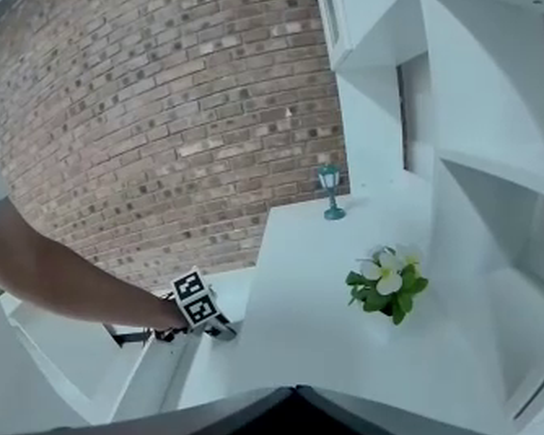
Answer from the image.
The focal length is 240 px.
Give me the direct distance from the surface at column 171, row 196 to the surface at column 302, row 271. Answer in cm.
92.6 cm

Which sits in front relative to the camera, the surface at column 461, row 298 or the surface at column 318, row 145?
the surface at column 461, row 298

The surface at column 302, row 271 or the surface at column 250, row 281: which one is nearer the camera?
the surface at column 302, row 271

